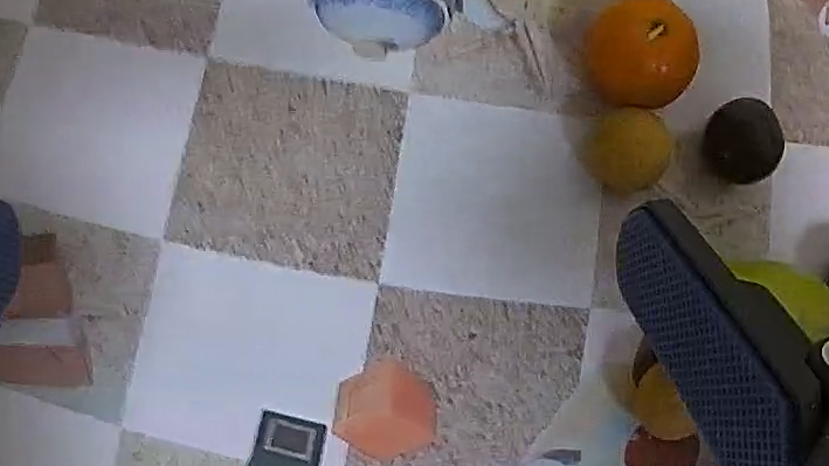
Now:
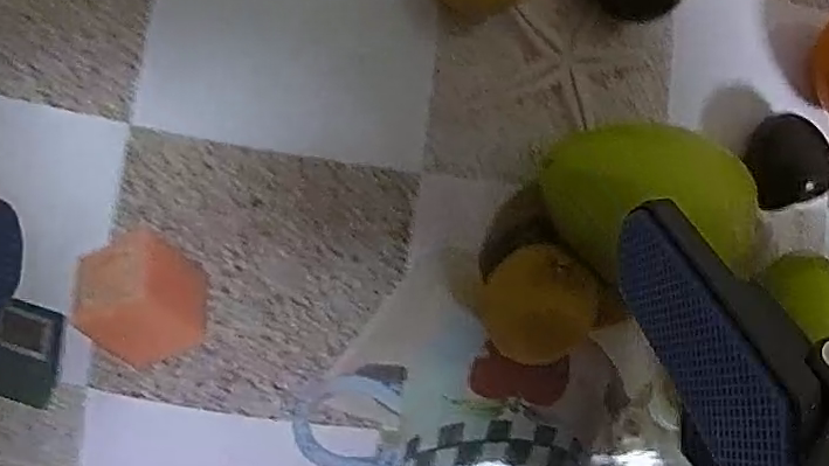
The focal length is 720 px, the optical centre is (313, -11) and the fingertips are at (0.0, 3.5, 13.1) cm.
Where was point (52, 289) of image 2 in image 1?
[317, 406]
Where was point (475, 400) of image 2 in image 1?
out of view
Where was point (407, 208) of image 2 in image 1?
[580, 334]
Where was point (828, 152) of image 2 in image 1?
out of view
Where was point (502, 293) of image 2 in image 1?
[647, 391]
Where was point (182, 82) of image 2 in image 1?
[414, 250]
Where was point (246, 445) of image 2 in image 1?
out of view
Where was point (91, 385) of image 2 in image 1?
out of view
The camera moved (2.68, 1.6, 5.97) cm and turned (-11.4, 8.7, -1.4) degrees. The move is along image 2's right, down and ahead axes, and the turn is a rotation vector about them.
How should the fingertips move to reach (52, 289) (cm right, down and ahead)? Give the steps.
Same point in image 1: (317, 406)
Lens distortion: too large to triangulate
Depth ~ 14.2 cm
Right of the camera ~ -5.8 cm
Down from the camera ~ 6.6 cm
From the fingertips = (right, down, depth) - fingertips = (-5.8, 6.6, 14.2) - (0.0, 3.5, 13.1) = (-5.8, 3.1, 1.1) cm
Between the fingers? no
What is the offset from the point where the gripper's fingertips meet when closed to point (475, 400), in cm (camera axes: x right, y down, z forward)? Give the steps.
Same point in image 1: out of view, so can't triangulate
Depth ~ 14.6 cm
Right of the camera ~ 3.8 cm
Down from the camera ~ 9.6 cm
From the fingertips = (right, down, depth) - fingertips = (3.8, 9.6, 14.6) - (0.0, 3.5, 13.1) = (3.8, 6.1, 1.5) cm
Between the fingers? no
